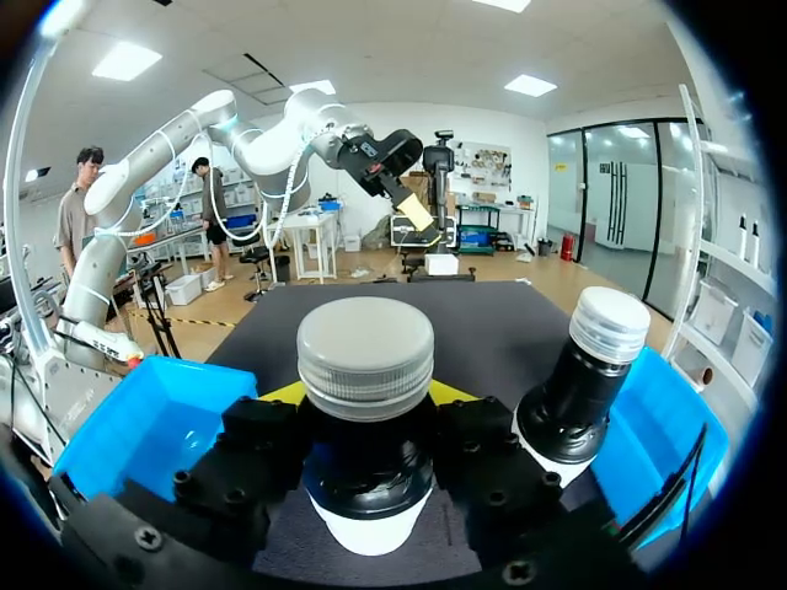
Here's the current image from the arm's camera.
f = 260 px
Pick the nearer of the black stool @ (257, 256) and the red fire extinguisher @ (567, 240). The black stool.
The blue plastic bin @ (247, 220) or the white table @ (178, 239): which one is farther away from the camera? The blue plastic bin.
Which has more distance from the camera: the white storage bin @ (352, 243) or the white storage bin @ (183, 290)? The white storage bin @ (352, 243).
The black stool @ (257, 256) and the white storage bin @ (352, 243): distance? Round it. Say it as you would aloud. Seventy-five inches.
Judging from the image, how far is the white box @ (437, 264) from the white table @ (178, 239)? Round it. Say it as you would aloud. One hundred nine inches.
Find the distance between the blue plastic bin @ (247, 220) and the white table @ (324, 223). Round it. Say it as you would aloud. Ninety-three inches.
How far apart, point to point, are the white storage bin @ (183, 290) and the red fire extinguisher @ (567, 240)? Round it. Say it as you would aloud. Two hundred twelve inches.
